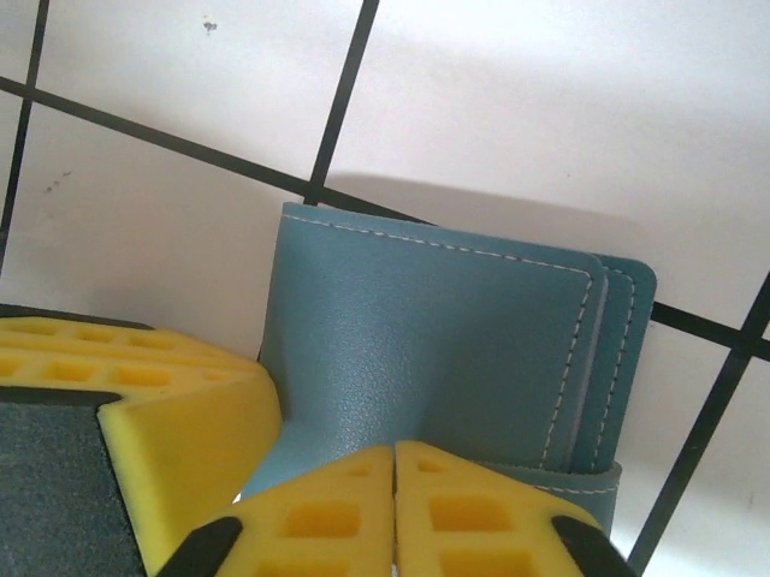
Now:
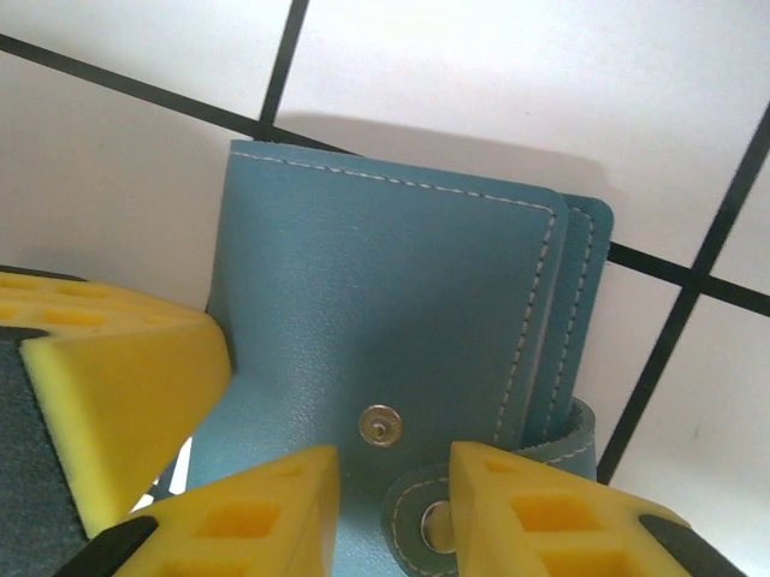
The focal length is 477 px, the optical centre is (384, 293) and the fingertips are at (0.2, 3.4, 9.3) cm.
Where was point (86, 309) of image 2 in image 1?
[153, 365]
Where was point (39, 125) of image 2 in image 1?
[118, 186]
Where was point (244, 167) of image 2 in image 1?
[295, 230]
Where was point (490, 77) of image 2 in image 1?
[529, 140]
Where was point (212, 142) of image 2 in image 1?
[266, 201]
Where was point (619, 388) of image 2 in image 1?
[666, 451]
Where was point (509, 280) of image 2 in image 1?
[547, 340]
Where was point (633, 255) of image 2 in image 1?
[679, 316]
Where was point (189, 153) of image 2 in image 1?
[246, 211]
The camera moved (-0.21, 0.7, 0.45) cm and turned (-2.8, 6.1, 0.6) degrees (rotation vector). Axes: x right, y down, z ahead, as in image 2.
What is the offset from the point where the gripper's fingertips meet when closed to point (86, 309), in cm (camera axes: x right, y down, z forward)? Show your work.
Same point in image 1: (153, 365)
Lens distortion: small
Corrected for the turn = (153, 365) rotated by (2.8, -6.1, -0.6) degrees = (89, 348)
Shift in y = 348 - 309 = 39 px
Pixels from centre = 348 - 293 = 55 px
Depth = (focal length × move down - pixels from centre × move ahead) / shift = (477 × 0.7 - 55 × 0.45) / 39 = (333.9 - 24.75) / 39 = 309.15 / 39 = 7.9 cm
Right of the camera = (x - centre x) × depth / focal length = (86 - 384) × 7.9 / 477 = -4.9 cm
Down from the camera = (y - centre y) × depth / focal length = (309 - 293) × 7.9 / 477 = 0.3 cm
Offset = (right, down, depth) - fingertips = (-4.9, 0.3, 7.9) - (0.2, 3.4, 9.3) = (-5.1, -3.1, -1.4) cm
If I closed now, would that point be between the fingertips? no
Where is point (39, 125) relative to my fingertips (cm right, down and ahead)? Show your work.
Same point in image 1: (118, 186)
Lens distortion: small
Corrected for the turn = (118, 186) rotated by (2.8, -6.1, -0.6) degrees = (42, 156)
Shift in y = 156 - 125 = 31 px
Pixels from centre = 156 - 293 = -137 px
Depth = (focal length × move down - pixels from centre × move ahead) / shift = (477 × 0.7 - (-137) × 0.45) / 31 = (333.9 - (-61.65)) / 31 = 395.55 / 31 = 12.8 cm
Right of the camera ≈ -9.4 cm
Down from the camera ≈ -4.6 cm
Offset = (right, down, depth) - fingertips = (-9.4, -4.6, 12.8) - (0.2, 3.4, 9.3) = (-9.6, -8.0, 3.5) cm
If I closed now, would that point be between the fingertips? no
